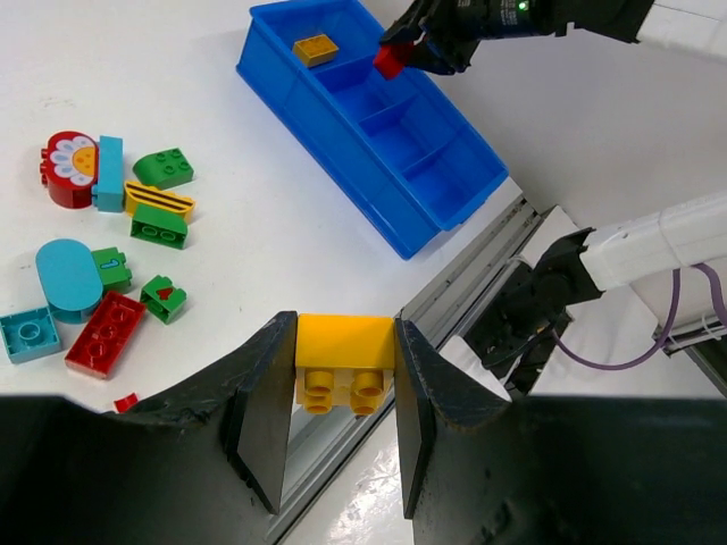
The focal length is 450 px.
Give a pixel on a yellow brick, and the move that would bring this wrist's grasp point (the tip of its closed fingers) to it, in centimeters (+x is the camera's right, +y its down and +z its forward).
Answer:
(343,342), offset (0.0, 0.4, -1.1)

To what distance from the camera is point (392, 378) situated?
0.146 meters

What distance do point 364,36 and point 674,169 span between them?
1.647 feet

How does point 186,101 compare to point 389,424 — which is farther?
point 186,101

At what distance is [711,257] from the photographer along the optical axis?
16.05 inches

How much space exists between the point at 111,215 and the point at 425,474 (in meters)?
0.430

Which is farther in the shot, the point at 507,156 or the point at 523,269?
the point at 507,156

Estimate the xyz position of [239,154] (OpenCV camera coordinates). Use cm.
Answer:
(-14.4, -14.0, 51.4)

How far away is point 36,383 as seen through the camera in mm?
329

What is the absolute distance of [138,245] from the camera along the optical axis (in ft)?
1.348

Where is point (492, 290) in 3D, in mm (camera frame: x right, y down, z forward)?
(177, 19, 613)

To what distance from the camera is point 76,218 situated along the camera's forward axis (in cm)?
39.5

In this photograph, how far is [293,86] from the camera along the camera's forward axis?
0.526 m

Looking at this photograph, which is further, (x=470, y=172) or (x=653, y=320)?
(x=653, y=320)

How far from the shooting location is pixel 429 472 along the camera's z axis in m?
0.065

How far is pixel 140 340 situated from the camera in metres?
0.377

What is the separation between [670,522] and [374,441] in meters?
0.432

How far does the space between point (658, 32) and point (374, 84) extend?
0.396 m
